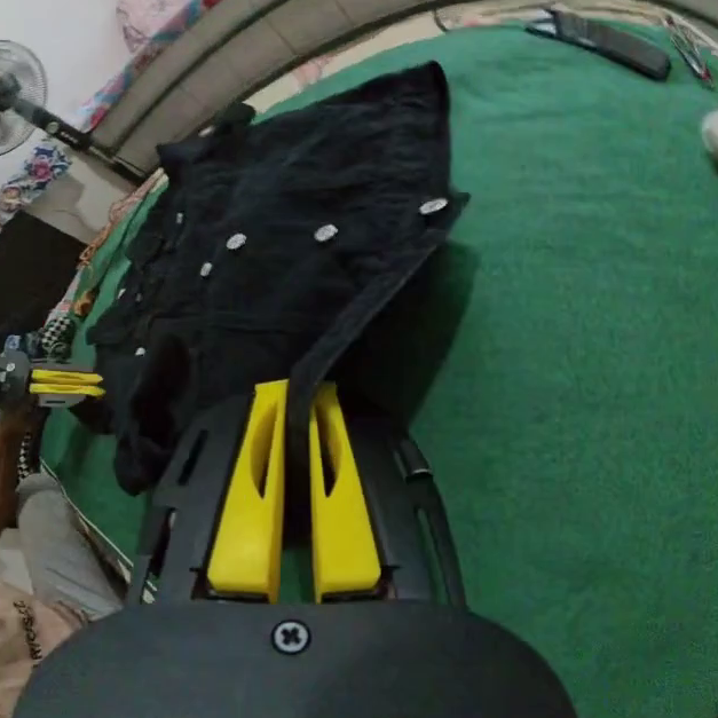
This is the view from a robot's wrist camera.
What's the range from the camera to the point at (x=505, y=449)? No need to be exact. -> about 169 mm
Camera-to-point at (x=460, y=357) range? No need to be exact. -> about 199 mm
Does the point at (x=544, y=155) fall at a range of less than 90 mm from the camera? Yes or no? -> no
How long would a straight line from the point at (x=473, y=162) to the point at (x=460, y=357) be? No need to be exact. -> about 179 mm
Find the distance between the point at (x=37, y=242) and the camera. No need to be exact. -> about 894 mm
